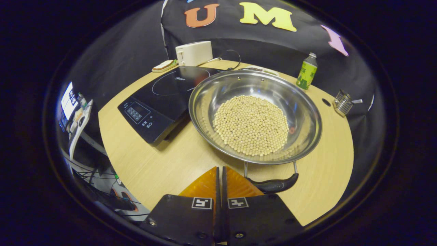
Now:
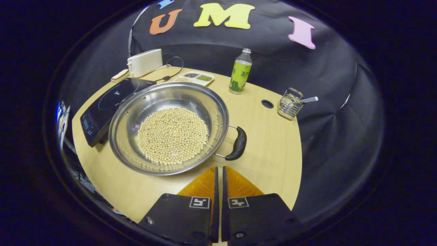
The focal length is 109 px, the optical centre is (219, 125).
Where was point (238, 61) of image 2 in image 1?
[306, 62]
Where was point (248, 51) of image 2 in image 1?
[314, 55]
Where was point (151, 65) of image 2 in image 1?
[203, 56]
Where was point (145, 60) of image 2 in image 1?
[198, 50]
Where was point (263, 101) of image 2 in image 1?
[322, 100]
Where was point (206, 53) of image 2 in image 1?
[259, 49]
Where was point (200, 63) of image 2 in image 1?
[254, 59]
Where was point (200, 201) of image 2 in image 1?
on the gripper
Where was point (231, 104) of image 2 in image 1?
hidden
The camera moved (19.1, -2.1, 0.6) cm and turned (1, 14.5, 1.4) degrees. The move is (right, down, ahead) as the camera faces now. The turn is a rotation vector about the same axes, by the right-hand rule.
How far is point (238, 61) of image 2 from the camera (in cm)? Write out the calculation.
Same point in image 1: (306, 62)
Lens distortion: too large to triangulate
Depth ≈ 31.3 cm
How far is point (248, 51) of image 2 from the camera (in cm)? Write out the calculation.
Same point in image 1: (314, 55)
Lens distortion: too large to triangulate
Depth ≈ 27.9 cm
